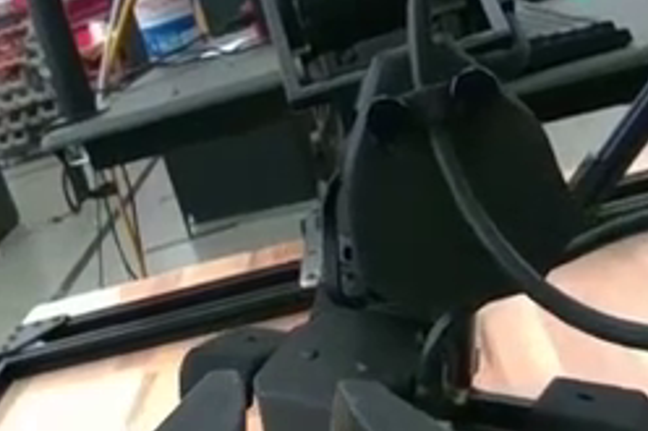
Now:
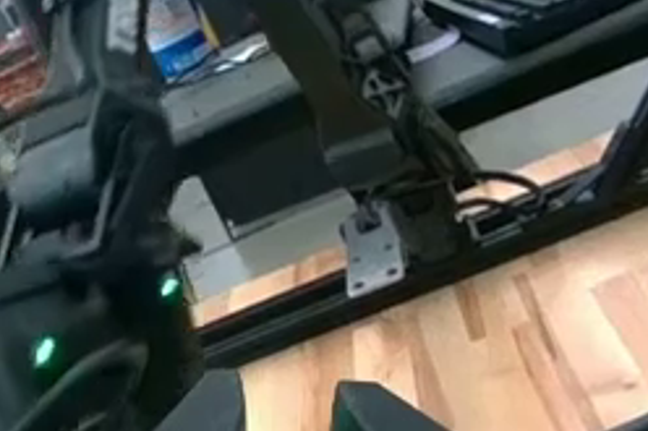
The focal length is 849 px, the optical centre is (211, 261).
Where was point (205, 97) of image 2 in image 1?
[187, 79]
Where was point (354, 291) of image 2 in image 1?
[306, 281]
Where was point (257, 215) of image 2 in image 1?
[218, 215]
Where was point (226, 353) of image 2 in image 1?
[170, 325]
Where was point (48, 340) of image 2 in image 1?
moved
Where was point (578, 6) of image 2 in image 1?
[564, 43]
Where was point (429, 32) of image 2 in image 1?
hidden
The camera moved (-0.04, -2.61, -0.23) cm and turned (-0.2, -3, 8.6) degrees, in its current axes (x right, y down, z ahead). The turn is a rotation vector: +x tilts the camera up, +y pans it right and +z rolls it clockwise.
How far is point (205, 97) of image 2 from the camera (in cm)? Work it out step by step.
Same point in image 1: (187, 79)
Lens distortion: small
With the camera's turn undone = (187, 79) rotated by (0.2, 3, -8.6) degrees = (204, 78)
Parallax in y = 78 - 97 = -19 px
Pixels from centre = 78 - 261 = -183 px
Depth = (focal length * move down - pixels from centre * move ahead) / parallax = (849 * (-2.61) - (-183) * (-0.23)) / (-19) = (-2215.89 - 42.09) / (-19) = -2257.98 / (-19) = 118.8 cm
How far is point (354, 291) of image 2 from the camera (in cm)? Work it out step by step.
Same point in image 1: (306, 281)
Lens distortion: small
With the camera's turn undone = (306, 281) rotated by (0.2, 3, -8.6) degrees = (353, 260)
Parallax in y = 260 - 291 = -31 px
Pixels from centre = 260 - 261 = -1 px
Depth = (focal length * move down - pixels from centre * move ahead) / parallax = (849 * (-2.61) - (-1) * (-0.23)) / (-31) = (-2215.89 - 0.23) / (-31) = -2216.12 / (-31) = 71.5 cm
